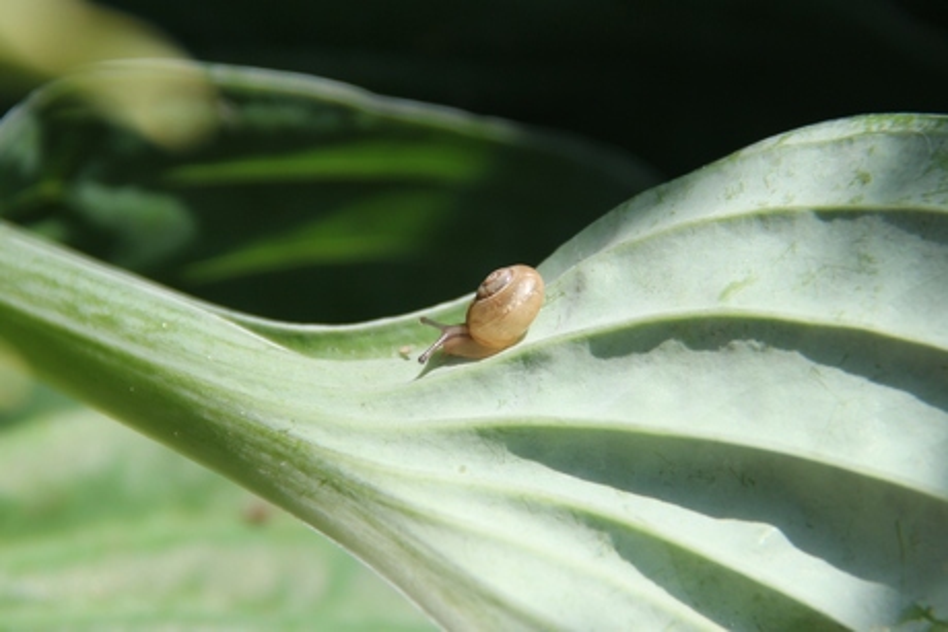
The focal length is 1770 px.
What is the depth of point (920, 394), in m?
0.164
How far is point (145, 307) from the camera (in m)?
0.184
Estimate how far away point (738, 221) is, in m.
0.173
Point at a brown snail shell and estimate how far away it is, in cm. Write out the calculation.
Pixel: (493, 316)
Opposite edges: (419, 361), (540, 276)
Size in the image = √((540 - 419)² + (361 - 276)²) = 148 px
Physical size ≈ 1.5 cm
Distance = focal length · physical size / size in the image = 1770 · 1.5 / 148 = 17.9 cm
